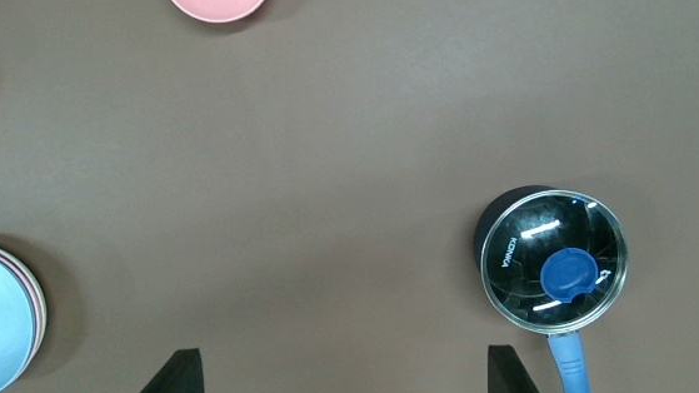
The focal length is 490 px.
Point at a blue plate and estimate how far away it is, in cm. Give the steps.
Location: (4, 308)
Edges: (5, 267), (5, 388)
Apparent size = 388 - 267 = 121 px
True size ≈ 14.9 cm
Depth = focal length × true size / apparent size = 490 × 14.9 / 121 = 60.3 cm
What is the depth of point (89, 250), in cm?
65.1
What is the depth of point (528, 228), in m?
0.566
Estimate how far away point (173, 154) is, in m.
0.635
